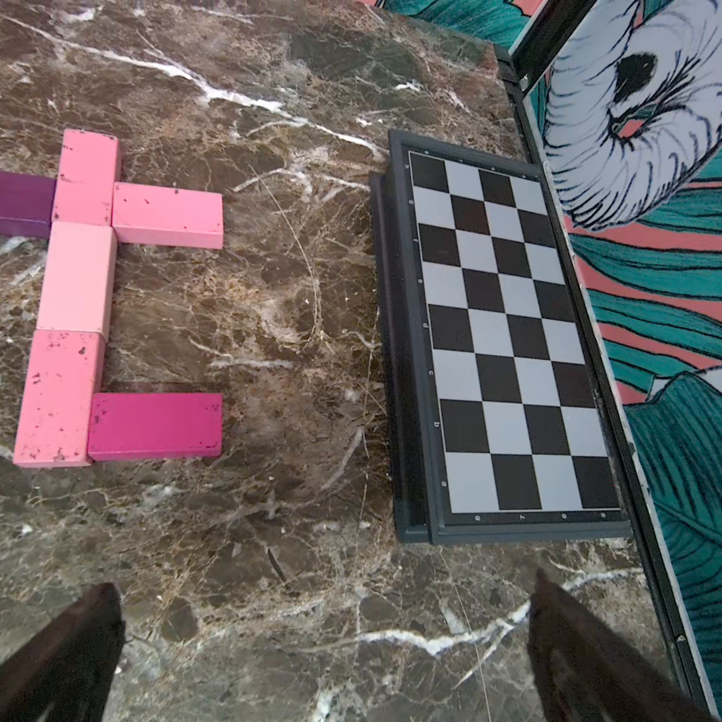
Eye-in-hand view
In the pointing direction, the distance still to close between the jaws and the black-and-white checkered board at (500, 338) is 16.9 cm.
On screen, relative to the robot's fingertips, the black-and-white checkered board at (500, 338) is higher.
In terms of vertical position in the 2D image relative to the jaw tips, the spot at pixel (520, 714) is further down.
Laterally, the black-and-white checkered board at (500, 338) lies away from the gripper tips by 10.8 cm to the right.
